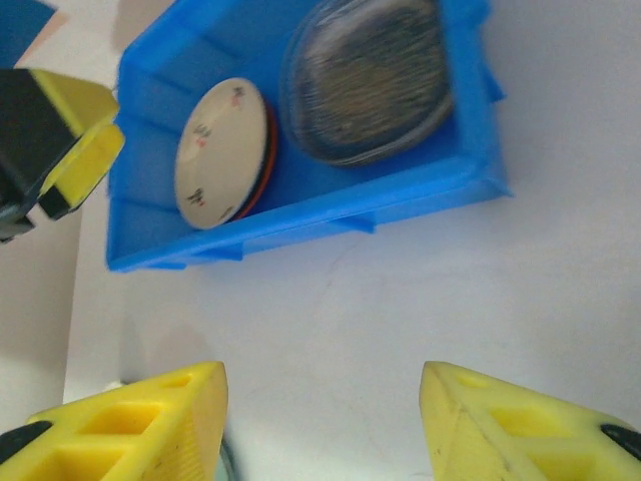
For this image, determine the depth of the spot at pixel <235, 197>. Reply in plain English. 38.3 centimeters, roughly.
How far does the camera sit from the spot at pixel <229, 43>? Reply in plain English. It's 40.0 centimeters away.
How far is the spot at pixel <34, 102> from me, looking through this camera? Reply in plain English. Approximately 17.8 centimeters.
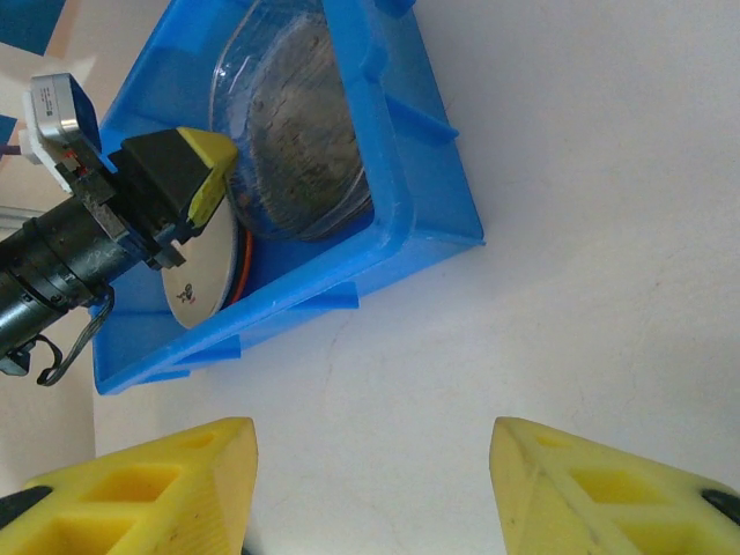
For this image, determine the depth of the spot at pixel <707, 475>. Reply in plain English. 18.1 centimeters, roughly.
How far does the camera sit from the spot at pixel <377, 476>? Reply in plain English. It's 29.9 centimeters away.
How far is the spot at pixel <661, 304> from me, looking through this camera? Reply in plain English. Approximately 19.4 centimeters.
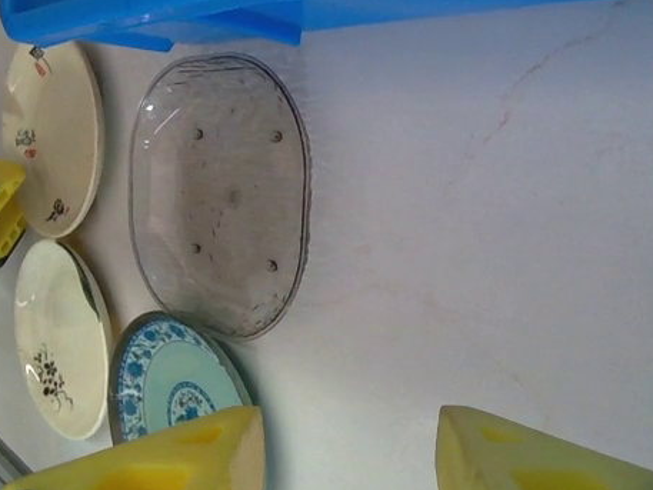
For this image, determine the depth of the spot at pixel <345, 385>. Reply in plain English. 26.8 centimeters, roughly.
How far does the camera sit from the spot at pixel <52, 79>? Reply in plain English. It's 42.1 centimeters away.
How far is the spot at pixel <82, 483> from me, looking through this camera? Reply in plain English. Approximately 6.7 centimeters.
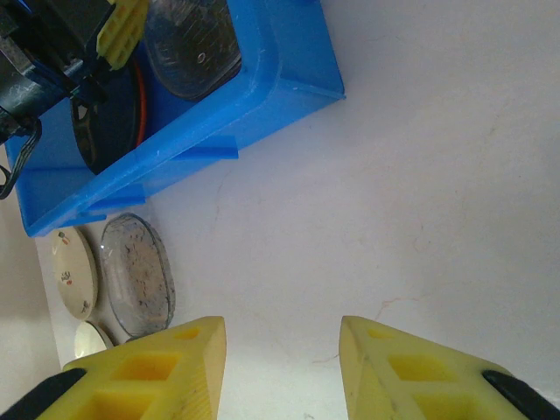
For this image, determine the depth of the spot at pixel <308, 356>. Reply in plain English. 26.3 centimeters, roughly.
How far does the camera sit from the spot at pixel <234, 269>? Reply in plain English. It's 30.3 centimeters away.
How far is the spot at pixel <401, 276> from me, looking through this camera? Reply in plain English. Approximately 20.9 centimeters.
